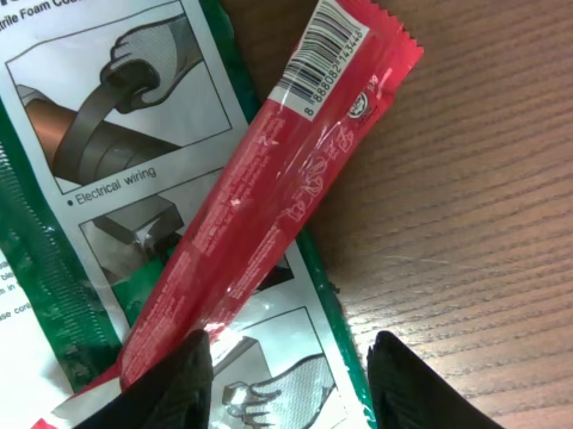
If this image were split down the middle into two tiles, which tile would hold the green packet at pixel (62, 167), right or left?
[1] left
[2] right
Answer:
[1] left
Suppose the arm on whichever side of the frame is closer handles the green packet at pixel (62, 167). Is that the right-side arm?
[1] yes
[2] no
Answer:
[2] no
